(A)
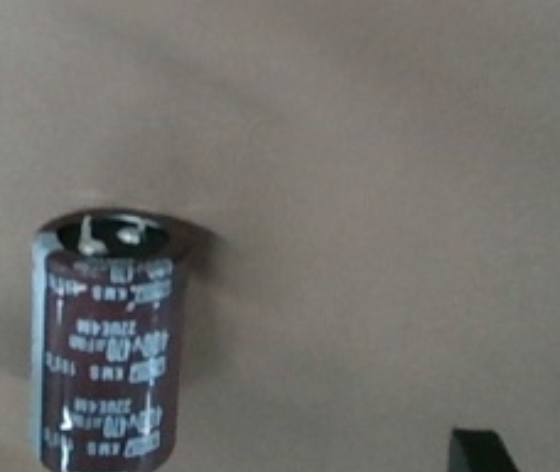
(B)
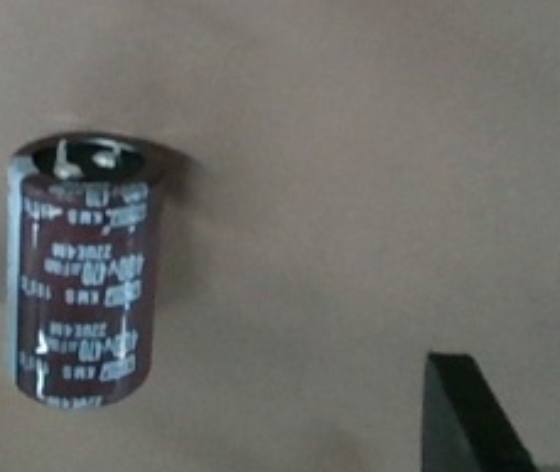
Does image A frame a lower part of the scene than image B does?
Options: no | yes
no
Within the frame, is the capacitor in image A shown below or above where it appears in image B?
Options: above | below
below
